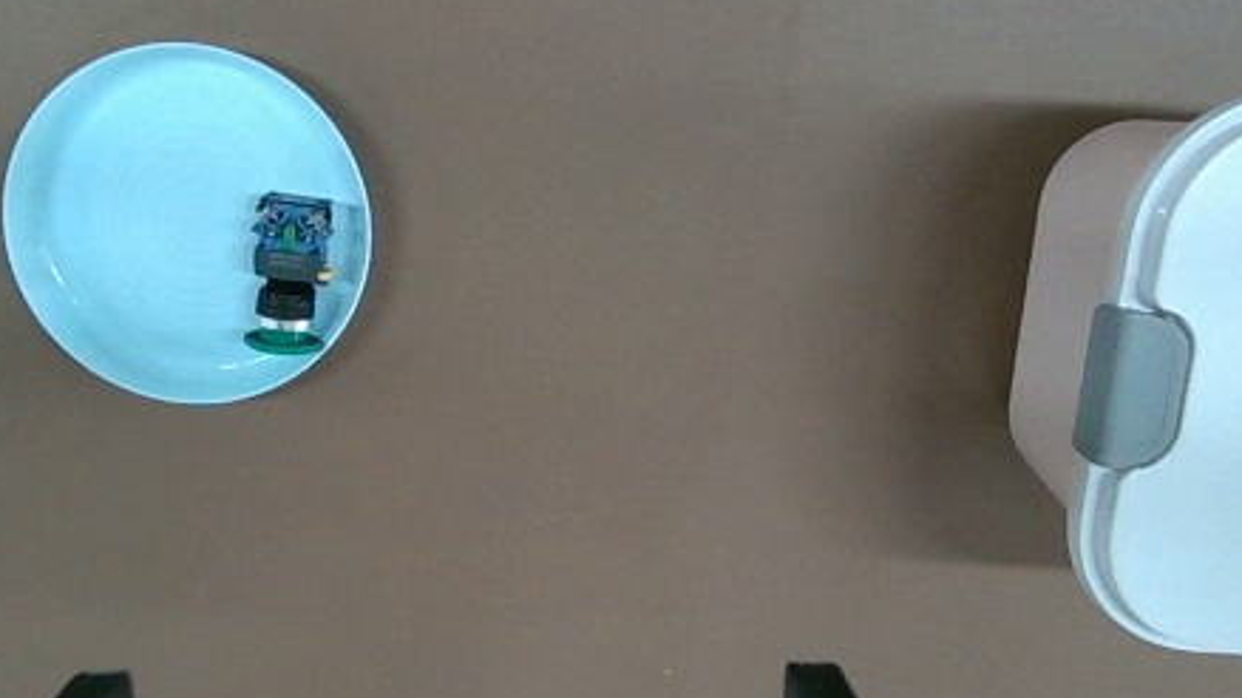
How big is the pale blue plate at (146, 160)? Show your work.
True span ≈ 18.5 cm
Edges: (4, 222), (370, 222)
Span in pixels = 370 − 4 = 366 px
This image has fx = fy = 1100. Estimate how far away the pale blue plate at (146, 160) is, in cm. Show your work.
Distance from the camera = focal length × true span / span in pixels = 1100 × 18.5 / 366 = 55.6 cm
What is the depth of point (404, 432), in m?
0.598
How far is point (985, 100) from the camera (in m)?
0.559
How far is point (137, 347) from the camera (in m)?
0.580
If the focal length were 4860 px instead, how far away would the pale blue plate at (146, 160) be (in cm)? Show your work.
Distance from the camera = focal length × true span / span in pixels = 4860 × 18.5 / 366 = 245.7 cm
